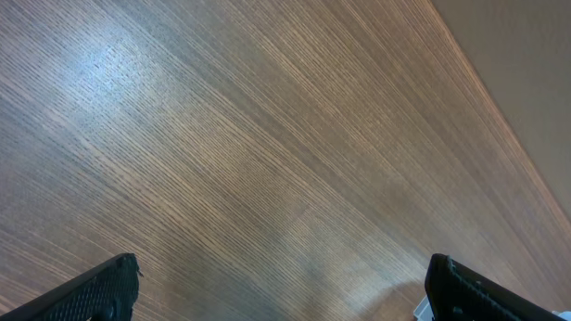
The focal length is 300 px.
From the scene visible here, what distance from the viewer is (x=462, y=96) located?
380 mm

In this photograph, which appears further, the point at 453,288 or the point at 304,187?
the point at 304,187

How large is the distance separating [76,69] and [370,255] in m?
0.340

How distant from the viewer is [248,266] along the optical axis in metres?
0.298

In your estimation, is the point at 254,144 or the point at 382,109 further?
the point at 382,109

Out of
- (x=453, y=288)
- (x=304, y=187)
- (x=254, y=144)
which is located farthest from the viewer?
(x=304, y=187)

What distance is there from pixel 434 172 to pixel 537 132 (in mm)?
162

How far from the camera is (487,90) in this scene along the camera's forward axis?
393mm

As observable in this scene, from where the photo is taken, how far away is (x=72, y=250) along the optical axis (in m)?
0.246

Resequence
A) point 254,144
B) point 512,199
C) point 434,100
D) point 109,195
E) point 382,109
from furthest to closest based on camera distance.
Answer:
point 512,199 > point 434,100 > point 382,109 > point 254,144 > point 109,195

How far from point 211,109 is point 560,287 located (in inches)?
23.34

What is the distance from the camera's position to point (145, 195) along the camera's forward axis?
263 mm

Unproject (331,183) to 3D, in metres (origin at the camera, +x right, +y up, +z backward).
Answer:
(0.049, -0.024, -0.324)

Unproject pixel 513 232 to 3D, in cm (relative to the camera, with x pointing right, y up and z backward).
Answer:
(32.9, -10.3, -42.8)

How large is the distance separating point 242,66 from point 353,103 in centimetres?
12.5

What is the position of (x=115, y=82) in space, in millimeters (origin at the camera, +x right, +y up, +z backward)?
(-142, 66, -250)

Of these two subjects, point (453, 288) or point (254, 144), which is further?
point (254, 144)

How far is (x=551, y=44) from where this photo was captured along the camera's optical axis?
302 mm

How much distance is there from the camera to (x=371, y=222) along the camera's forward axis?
344 mm

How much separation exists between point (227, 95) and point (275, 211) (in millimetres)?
124

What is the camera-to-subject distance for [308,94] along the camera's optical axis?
0.310 m

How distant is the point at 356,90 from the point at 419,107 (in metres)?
0.089

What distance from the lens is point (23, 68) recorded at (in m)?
0.229
